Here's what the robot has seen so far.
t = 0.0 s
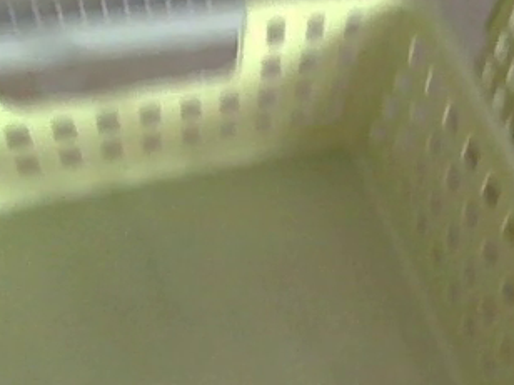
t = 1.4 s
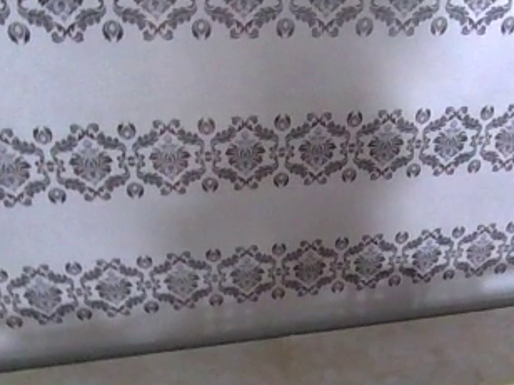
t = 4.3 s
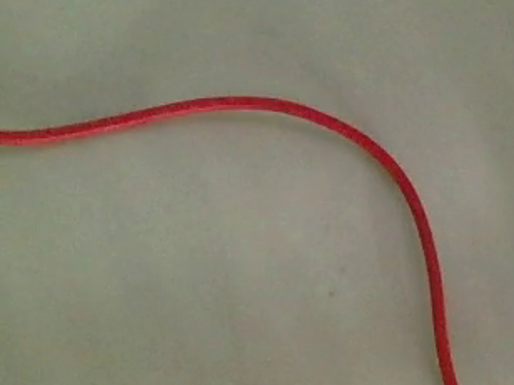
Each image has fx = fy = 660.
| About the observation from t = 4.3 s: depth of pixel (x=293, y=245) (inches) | 6.3 |
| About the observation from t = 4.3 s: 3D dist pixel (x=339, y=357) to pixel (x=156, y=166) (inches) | 2.5 |
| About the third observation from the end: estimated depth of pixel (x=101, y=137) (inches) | 9.8 |
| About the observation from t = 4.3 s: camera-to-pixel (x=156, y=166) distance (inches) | 6.4 |
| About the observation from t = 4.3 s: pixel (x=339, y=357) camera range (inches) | 6.1 |
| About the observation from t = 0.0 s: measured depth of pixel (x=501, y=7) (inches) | 10.3 |
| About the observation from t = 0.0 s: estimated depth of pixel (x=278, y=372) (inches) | 9.3 |
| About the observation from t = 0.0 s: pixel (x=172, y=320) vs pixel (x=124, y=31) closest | pixel (x=124, y=31) |
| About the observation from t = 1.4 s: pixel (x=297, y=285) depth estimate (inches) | 25.0 |
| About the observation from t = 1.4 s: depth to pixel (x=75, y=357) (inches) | 25.5 |
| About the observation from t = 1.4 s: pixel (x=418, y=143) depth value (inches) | 22.0 |
